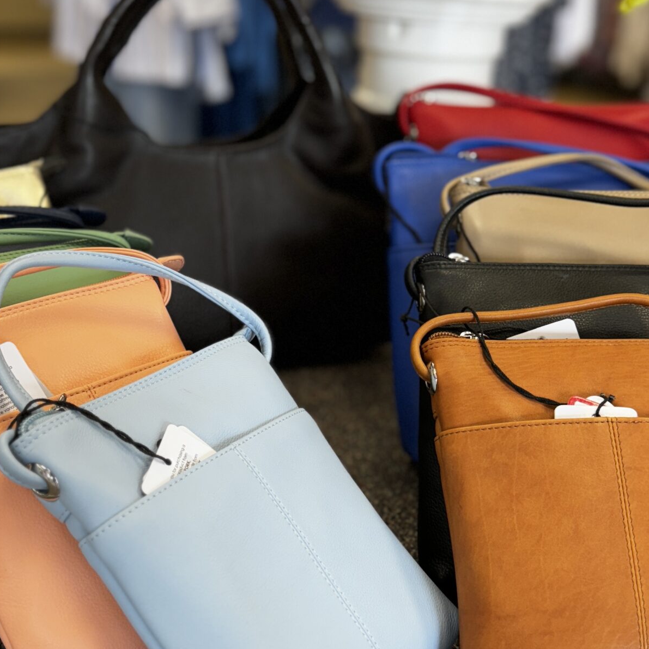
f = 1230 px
what's the real distance the large black handbag @ (232, 186) to the brown leather bag on shelf @ (600, 524)
Report lengths in meters. Leave out the unit. 0.416
Is the large black handbag or the orange leather crossbody bag @ (13, 522) the nearer one? orange leather crossbody bag
The red leather bag @ (547, 123) or the light blue leather crossbody bag @ (238, 553), which one's closer? light blue leather crossbody bag
